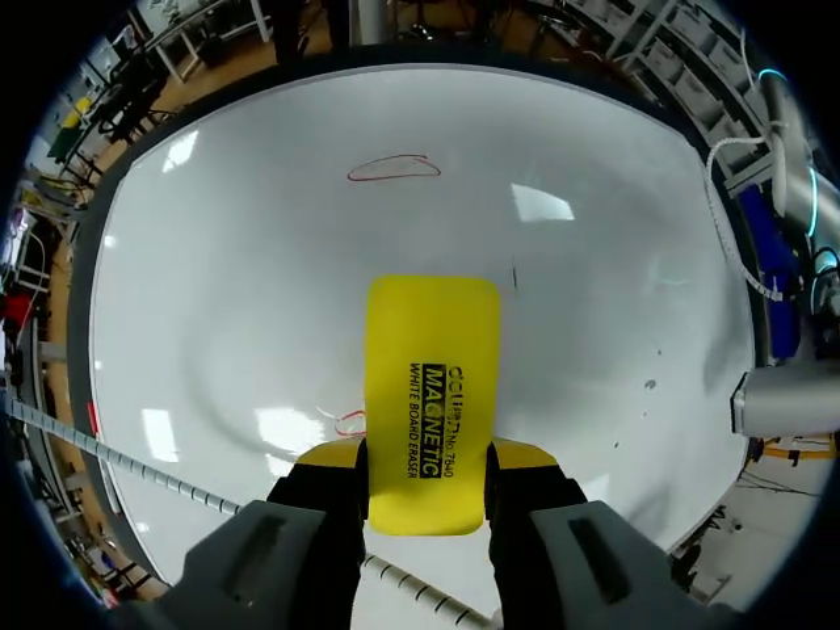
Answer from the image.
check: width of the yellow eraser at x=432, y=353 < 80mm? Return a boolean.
True
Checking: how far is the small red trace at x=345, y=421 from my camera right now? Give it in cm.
14.7cm
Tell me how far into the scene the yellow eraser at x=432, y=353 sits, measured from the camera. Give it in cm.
9.1cm
